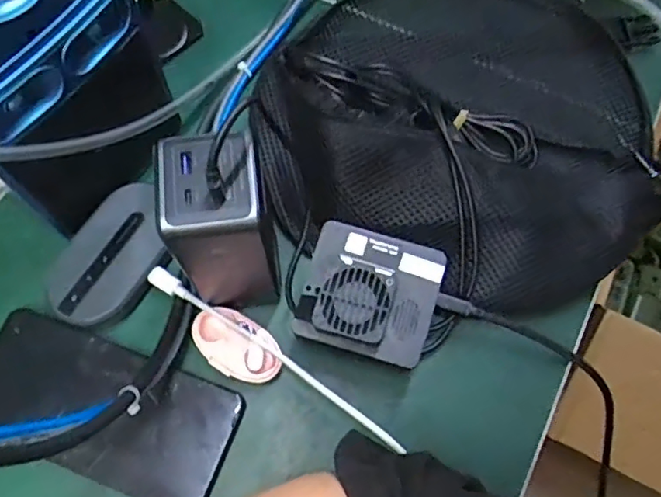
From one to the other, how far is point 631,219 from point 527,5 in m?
0.17

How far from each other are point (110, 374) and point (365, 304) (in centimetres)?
16.4

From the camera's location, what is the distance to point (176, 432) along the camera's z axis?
13.55 inches

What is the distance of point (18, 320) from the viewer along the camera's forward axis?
362mm

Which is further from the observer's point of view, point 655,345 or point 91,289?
point 655,345

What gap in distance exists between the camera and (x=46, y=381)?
341 millimetres

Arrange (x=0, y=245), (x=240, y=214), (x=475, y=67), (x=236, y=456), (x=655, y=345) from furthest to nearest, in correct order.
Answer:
(x=655, y=345)
(x=475, y=67)
(x=0, y=245)
(x=236, y=456)
(x=240, y=214)

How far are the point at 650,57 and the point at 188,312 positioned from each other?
0.41m

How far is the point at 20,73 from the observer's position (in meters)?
0.28

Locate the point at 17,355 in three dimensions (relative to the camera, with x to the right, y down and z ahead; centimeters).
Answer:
(-19.1, 6.5, 34.8)

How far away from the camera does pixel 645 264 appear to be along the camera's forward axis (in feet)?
3.42

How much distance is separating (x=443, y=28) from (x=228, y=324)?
27.8cm

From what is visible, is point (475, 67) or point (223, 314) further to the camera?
point (475, 67)

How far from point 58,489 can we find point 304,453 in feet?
0.48

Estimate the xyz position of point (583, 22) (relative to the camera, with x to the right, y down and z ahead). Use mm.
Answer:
(177, -158, 399)

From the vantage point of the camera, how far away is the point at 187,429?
344 millimetres

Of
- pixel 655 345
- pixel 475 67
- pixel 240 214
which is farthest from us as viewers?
pixel 655 345

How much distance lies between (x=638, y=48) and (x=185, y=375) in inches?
16.67

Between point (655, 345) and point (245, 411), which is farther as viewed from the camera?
point (655, 345)

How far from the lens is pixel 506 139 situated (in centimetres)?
40.3

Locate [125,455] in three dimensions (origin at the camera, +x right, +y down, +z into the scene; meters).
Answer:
(-0.122, 0.123, 0.340)

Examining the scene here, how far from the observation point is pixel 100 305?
36.3 cm

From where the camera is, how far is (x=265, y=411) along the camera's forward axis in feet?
1.14
